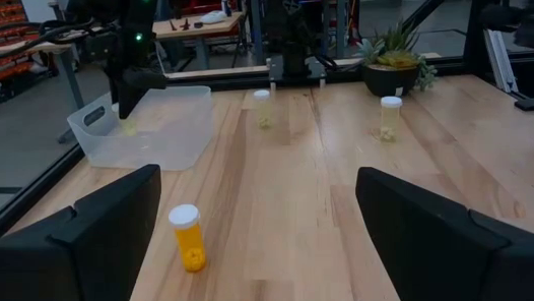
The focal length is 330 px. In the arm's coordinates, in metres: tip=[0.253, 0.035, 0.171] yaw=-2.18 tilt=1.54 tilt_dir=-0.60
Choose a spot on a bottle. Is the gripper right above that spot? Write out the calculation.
Bottle: at (185, 214)
Where the gripper would land: below the picture
Error right in the picture ≈ -0.069 m
Error up in the picture ≈ 0.144 m
Picture right, in the arm's axes = (cos(yaw), sin(yaw)) = (cos(-2.18), sin(-2.18)) = (-0.572, -0.820)
Picture up, in the arm's axes = (-sin(yaw), cos(yaw)) = (0.820, -0.572)
Move = error right × picture right + error up × picture up = -0.069 × (-0.572, -0.820) + 0.144 × (0.820, -0.572) = (0.158, -0.026) m
Goal = tip + move = (0.253, 0.035) + (0.158, -0.026) = (0.411, 0.009) m
Length of the move = √(0.158² + (-0.026)²) = 0.160 m
Lined up (within 0.02 m)? 0.160 ≥ 0.02, so no
